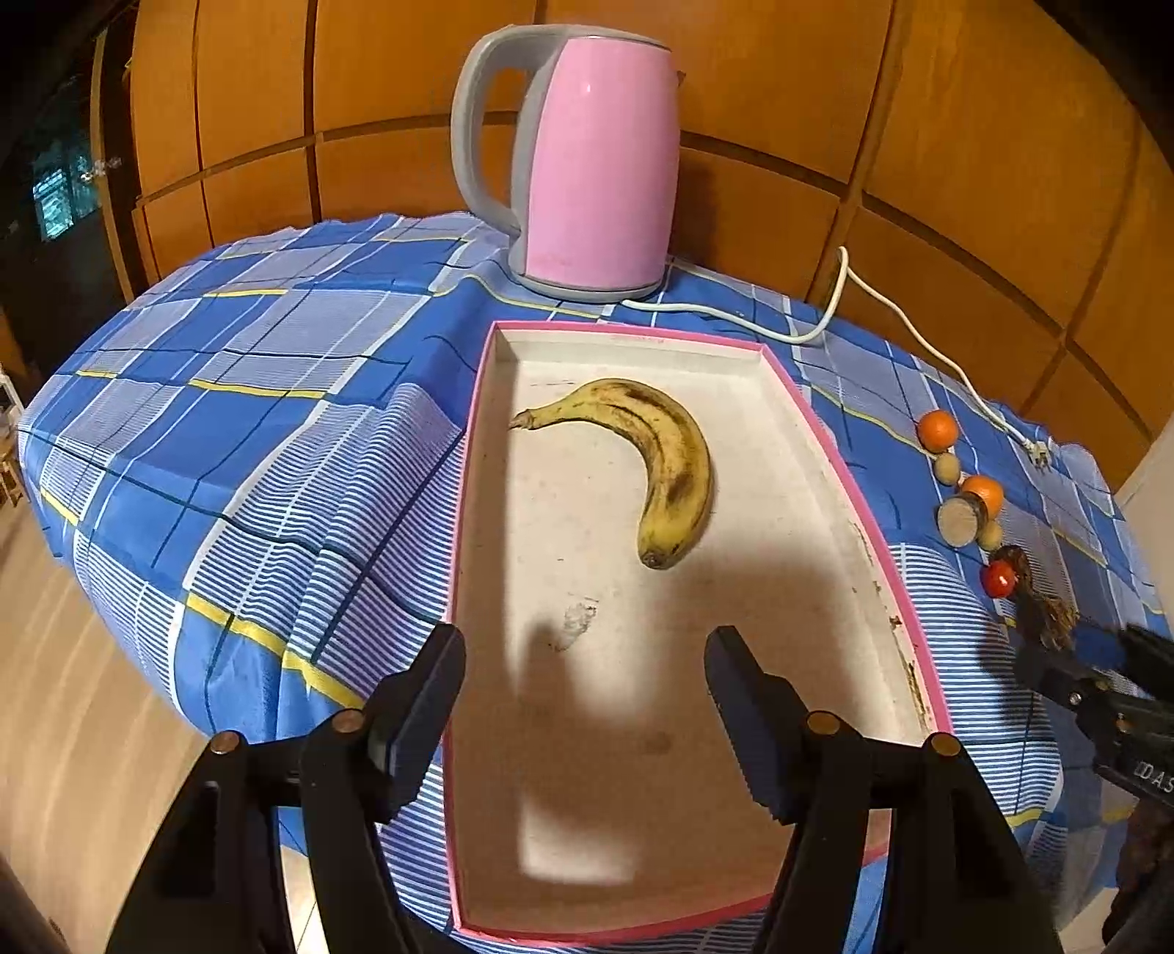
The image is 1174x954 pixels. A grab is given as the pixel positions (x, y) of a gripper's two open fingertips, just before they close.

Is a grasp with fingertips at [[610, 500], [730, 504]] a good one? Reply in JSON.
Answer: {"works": true}

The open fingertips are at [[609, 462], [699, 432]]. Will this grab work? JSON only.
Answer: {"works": true}

